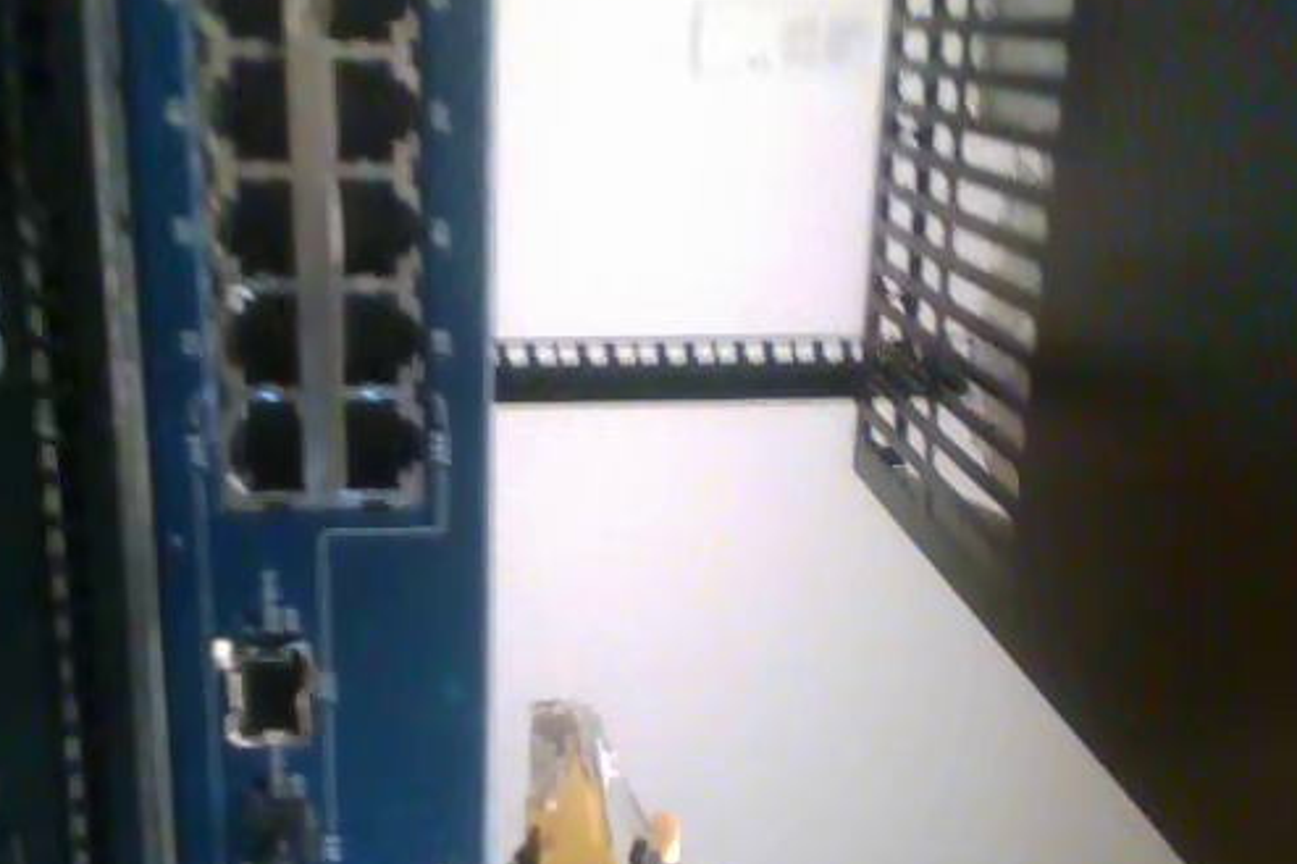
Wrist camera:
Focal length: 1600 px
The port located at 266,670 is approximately 0.4 inches in width.
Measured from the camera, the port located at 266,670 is 8.3 inches away.
